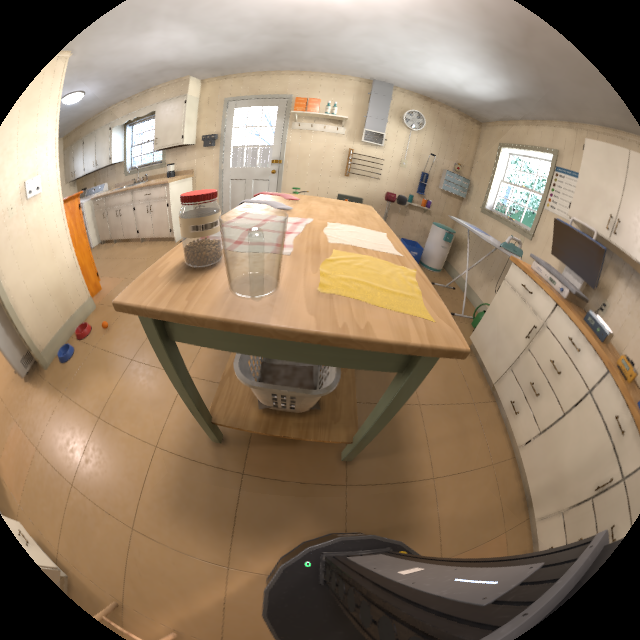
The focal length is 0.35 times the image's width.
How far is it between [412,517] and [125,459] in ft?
4.73

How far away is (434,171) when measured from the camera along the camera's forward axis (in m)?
2.36

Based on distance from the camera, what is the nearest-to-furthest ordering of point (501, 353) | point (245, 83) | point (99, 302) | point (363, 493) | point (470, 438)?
1. point (363, 493)
2. point (470, 438)
3. point (501, 353)
4. point (99, 302)
5. point (245, 83)

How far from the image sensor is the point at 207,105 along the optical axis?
5.914 ft

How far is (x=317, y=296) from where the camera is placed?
1.428 ft

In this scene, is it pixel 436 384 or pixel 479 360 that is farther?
pixel 479 360

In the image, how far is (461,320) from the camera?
204.4cm

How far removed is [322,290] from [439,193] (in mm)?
3215

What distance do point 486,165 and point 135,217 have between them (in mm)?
4944

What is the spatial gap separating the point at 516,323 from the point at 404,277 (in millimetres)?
1280

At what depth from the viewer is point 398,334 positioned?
38.1 cm

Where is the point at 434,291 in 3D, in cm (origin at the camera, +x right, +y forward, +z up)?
(29.9, 53.5, 7.4)

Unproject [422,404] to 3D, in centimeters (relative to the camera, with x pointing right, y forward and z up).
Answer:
(64.0, 124.1, -52.7)

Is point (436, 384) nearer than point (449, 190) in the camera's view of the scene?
Yes

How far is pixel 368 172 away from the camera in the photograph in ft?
8.18

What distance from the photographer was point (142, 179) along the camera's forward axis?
2.30 meters

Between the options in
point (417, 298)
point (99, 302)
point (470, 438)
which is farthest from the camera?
point (99, 302)

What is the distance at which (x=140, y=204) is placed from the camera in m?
2.15

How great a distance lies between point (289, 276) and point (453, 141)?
11.115 feet

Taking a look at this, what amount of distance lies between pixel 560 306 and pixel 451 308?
144.6 cm

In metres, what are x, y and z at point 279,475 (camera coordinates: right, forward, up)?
(-0.185, 0.848, -0.709)

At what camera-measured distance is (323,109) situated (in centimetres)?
195.7

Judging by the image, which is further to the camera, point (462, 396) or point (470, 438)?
point (462, 396)
